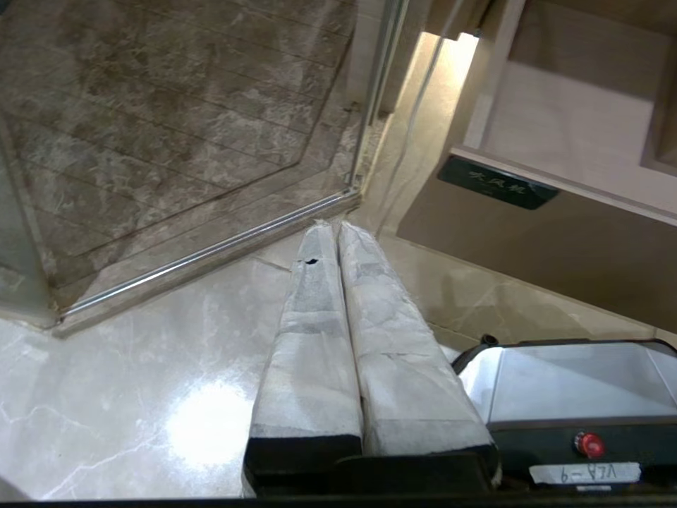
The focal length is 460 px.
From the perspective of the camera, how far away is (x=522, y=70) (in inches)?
26.53

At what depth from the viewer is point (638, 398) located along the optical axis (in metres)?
0.595

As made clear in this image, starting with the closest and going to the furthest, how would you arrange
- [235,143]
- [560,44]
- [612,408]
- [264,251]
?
1. [235,143]
2. [612,408]
3. [560,44]
4. [264,251]

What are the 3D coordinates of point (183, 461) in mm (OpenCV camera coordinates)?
(-268, 357, 744)

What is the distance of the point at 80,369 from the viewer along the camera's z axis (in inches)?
30.43

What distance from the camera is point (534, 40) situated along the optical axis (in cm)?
68.8

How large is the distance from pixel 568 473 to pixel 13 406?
2.860 ft

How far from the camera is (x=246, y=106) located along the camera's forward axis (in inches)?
19.74

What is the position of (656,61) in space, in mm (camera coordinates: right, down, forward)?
(451, -275, 698)

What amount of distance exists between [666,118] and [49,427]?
1075mm

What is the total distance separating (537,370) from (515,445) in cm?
9.7

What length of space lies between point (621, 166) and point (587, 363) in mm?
269

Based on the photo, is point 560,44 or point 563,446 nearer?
point 563,446

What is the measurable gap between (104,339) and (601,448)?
78.1 centimetres

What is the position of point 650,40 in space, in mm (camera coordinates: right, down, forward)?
(449, -309, 707)

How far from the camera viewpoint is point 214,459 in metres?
0.751

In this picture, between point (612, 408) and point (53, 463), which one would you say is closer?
point (612, 408)

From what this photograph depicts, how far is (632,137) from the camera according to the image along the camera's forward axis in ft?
2.167

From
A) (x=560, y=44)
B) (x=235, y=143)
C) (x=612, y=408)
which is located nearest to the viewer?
(x=235, y=143)

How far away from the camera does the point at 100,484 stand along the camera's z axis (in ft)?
2.353

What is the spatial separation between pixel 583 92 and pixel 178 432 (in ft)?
2.708

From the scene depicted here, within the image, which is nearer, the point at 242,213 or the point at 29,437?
the point at 242,213

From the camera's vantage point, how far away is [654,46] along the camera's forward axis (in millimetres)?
705
